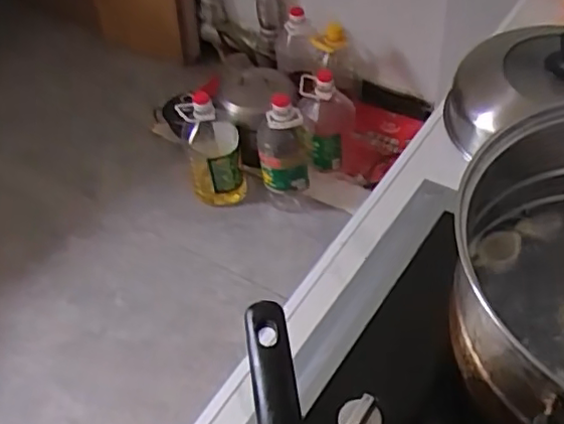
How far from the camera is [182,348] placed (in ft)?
5.327

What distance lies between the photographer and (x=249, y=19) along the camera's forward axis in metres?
2.158

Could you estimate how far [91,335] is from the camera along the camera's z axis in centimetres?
168.3

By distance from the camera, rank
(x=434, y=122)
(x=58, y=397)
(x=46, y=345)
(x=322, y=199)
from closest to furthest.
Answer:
(x=434, y=122) → (x=58, y=397) → (x=46, y=345) → (x=322, y=199)

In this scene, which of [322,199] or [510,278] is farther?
[322,199]

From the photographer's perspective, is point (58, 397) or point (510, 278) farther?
point (58, 397)

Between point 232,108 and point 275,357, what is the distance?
157.9 centimetres

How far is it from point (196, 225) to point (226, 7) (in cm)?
87.8

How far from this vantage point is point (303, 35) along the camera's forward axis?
2037 mm

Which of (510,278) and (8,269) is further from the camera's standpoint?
(8,269)

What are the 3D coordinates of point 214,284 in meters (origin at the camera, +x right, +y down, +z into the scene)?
(-0.191, 0.206, 1.754)

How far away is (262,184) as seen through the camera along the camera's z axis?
190.0 cm

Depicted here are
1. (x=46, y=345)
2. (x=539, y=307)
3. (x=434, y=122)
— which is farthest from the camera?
(x=46, y=345)

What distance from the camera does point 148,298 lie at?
1.700 m

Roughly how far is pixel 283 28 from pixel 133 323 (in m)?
1.091

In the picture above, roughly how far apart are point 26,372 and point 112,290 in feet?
0.974

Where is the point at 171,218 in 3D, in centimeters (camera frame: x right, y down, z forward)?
(-33.0, 1.8, 186.1)

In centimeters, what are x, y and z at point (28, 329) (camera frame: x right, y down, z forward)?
(-69.6, 32.4, 171.6)

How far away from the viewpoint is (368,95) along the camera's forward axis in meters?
2.208

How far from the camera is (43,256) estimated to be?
1.852 meters

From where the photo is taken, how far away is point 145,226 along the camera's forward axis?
185.5 cm

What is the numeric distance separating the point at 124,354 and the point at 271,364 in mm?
1309

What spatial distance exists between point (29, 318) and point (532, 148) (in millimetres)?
1541
